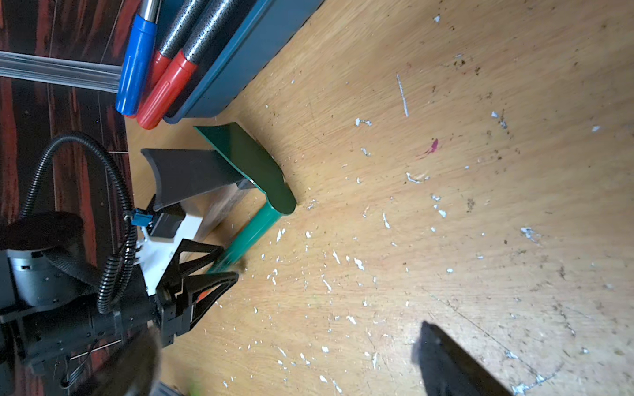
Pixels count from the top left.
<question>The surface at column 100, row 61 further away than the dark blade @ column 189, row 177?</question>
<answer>Yes</answer>
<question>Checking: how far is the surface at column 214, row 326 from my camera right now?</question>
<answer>I'd estimate 45.4 cm.</answer>
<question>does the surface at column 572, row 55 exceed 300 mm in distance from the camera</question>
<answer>No</answer>
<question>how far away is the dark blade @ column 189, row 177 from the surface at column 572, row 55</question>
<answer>Close to 28.1 cm.</answer>
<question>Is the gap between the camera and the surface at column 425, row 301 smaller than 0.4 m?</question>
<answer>Yes</answer>
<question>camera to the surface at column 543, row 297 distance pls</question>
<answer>Close to 18.7 cm.</answer>
